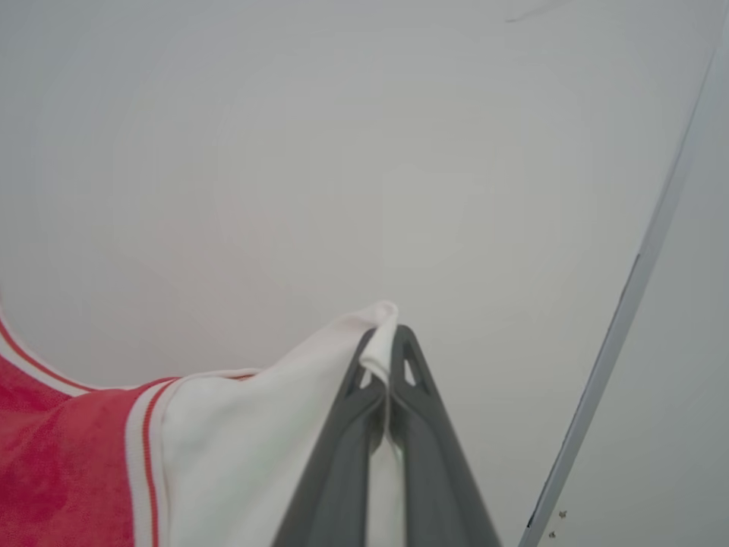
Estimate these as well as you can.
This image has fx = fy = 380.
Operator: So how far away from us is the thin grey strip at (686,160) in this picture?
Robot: ~36.2 cm.
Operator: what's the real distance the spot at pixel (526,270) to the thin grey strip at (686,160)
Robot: ~21.2 cm.
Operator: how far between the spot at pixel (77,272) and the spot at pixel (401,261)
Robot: ~31.4 cm.
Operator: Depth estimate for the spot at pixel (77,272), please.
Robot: ~36.7 cm.
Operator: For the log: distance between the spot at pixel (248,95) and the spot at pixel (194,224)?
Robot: ~13.4 cm.
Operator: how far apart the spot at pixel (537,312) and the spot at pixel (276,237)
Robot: ~26.2 cm.
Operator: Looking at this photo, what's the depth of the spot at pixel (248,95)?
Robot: ~36.0 cm.
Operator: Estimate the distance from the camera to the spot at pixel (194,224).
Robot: ~35.6 cm.
